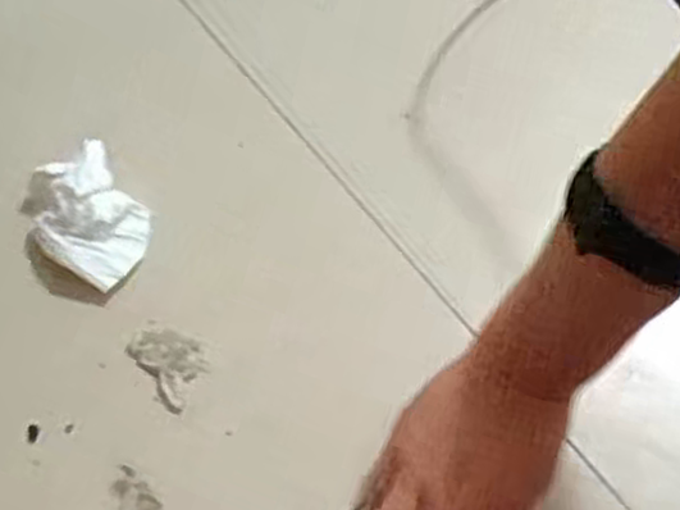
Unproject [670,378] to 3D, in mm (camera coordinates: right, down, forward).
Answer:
(190, 71, 538)

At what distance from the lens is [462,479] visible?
468 millimetres

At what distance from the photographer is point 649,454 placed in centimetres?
52.2

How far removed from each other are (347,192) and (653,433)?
0.235m

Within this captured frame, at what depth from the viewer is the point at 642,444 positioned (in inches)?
20.66

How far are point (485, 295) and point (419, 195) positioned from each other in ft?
0.272

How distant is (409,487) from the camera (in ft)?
1.540

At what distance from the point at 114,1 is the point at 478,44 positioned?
0.282 metres

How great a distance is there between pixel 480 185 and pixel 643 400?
17.6cm

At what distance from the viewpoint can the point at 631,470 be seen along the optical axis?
0.520m

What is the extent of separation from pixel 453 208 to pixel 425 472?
0.677ft

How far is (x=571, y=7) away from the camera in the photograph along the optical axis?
626 mm

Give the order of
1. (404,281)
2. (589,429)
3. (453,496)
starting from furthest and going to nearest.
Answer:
(404,281)
(589,429)
(453,496)

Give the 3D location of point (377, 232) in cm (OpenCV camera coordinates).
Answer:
(2.4, -1.4, 59.9)

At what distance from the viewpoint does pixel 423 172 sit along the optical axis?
62.8 centimetres

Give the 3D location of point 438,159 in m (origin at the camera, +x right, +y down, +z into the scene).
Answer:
(0.066, -0.064, 0.628)

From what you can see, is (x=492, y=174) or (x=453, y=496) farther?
(x=492, y=174)

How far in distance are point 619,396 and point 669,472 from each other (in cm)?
4.8

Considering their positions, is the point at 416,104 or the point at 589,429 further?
the point at 416,104

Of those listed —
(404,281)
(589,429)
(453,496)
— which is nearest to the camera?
(453,496)

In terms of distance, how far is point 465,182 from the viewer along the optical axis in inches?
24.49

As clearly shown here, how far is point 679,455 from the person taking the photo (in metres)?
0.522

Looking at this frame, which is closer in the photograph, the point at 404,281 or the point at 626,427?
the point at 626,427
